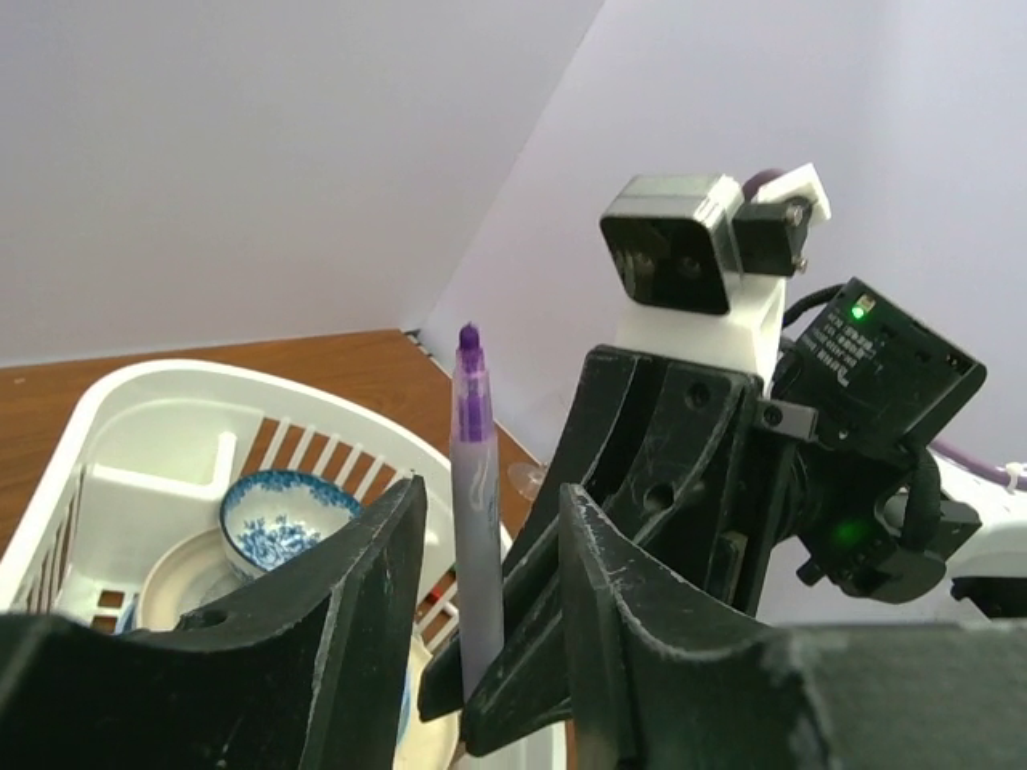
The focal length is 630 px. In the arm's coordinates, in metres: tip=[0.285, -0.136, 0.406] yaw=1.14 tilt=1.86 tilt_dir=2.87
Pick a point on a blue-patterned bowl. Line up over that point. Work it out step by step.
Blue-patterned bowl: pixel (276, 512)
Going straight down, the gripper lands at: (489, 493)
Gap right in the picture: about -0.047 m
Gap up in the picture: about 0.282 m (measured parallel to the ground, though from here the point appears below the landing spot)
Picture right, in the arm's axes = (cos(yaw), sin(yaw)) = (cos(1.14), sin(1.14)) = (0.418, 0.909)
Picture up, in the arm's axes = (-sin(yaw), cos(yaw)) = (-0.909, 0.418)
Move = gap right * picture right + gap up * picture up = -0.047 * (0.418, 0.909) + 0.282 * (-0.909, 0.418) = (-0.276, 0.075) m
New position = tip + move = (0.285, -0.136) + (-0.276, 0.075) = (0.009, -0.061) m
Distance to move = sqrt((-0.276)^2 + 0.075^2) = 0.286 m
Lined up to begin with (within 0.02 m)? 0.286 >= 0.02, so no
